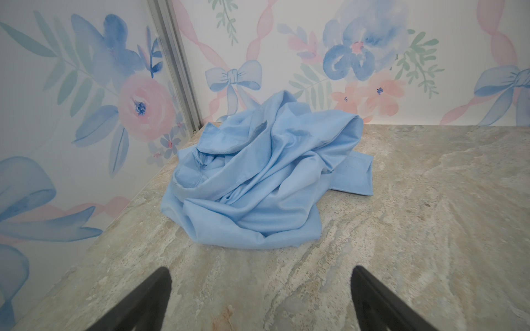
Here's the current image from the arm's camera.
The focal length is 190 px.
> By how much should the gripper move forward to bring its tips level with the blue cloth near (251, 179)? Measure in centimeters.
13.0 cm forward.
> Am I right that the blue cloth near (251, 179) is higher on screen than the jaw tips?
Yes.
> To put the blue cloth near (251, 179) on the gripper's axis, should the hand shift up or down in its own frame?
Down.
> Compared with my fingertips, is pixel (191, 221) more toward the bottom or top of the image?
Top.
